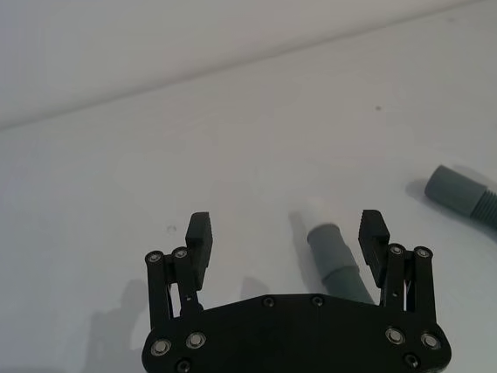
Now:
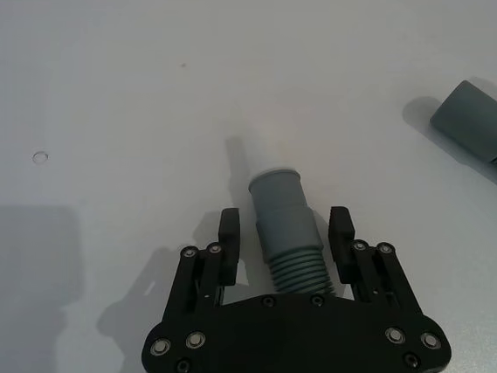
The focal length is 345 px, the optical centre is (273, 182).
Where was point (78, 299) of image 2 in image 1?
hidden
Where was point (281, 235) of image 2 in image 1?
[334, 280]
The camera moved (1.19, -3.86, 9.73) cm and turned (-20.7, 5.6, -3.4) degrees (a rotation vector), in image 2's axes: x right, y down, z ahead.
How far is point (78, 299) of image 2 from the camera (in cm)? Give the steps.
Match in image 1: hidden, so can't triangulate
Estimated depth ≈ 14.3 cm
